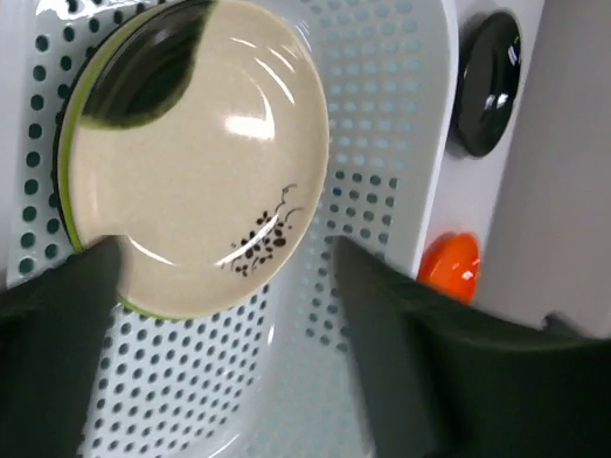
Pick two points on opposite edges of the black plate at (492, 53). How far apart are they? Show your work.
Real size ≈ 14.6 cm
Edge pixels: (477, 157), (498, 12)
Size in pixels = sqrt((498 - 477)^2 + (157 - 12)^2) = 147 px
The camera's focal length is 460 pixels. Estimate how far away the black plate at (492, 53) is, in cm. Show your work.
Distance = focal length * real size / size in pixels = 460 * 14.6 / 147 = 45.7 cm
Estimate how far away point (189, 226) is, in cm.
23.4
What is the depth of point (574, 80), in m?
0.600
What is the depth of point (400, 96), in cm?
26.7
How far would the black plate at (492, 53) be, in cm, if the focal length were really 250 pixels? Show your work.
Distance = focal length * real size / size in pixels = 250 * 14.6 / 147 = 24.8 cm
